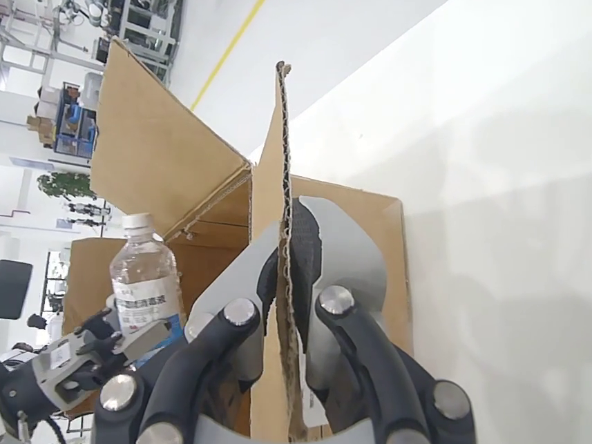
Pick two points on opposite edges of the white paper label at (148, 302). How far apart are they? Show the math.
True size ≈ 6.0 cm
Edges: (116, 308), (177, 298)
Size in pixels = √((177 - 116)² + (308 - 298)²) = 62 px
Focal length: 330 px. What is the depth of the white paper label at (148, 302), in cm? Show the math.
Distance from the camera = focal length · true size / size in pixels = 330 · 6.0 / 62 = 31.9 cm
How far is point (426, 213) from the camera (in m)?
0.29
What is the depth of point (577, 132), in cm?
19.6
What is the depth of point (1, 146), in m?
5.42
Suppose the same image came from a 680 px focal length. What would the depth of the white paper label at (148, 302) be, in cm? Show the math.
Distance from the camera = focal length · true size / size in pixels = 680 · 6.0 / 62 = 65.8 cm
